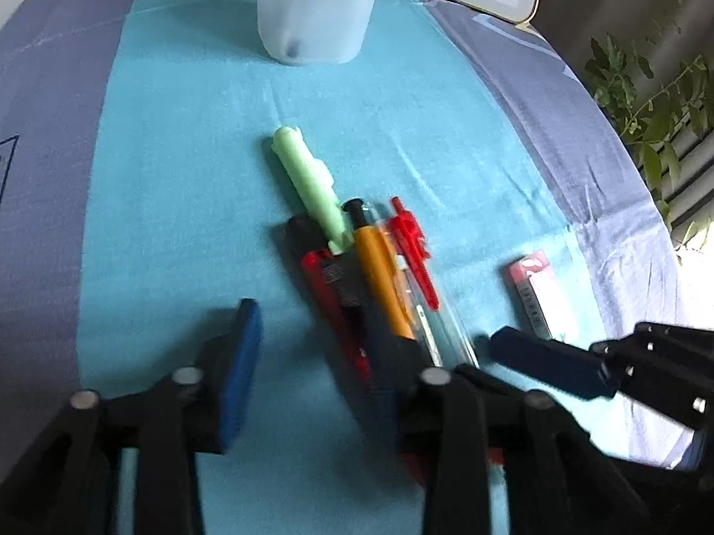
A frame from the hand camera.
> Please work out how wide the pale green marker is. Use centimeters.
around 1.6 cm
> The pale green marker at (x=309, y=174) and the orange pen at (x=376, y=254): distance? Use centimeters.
around 4.5 cm
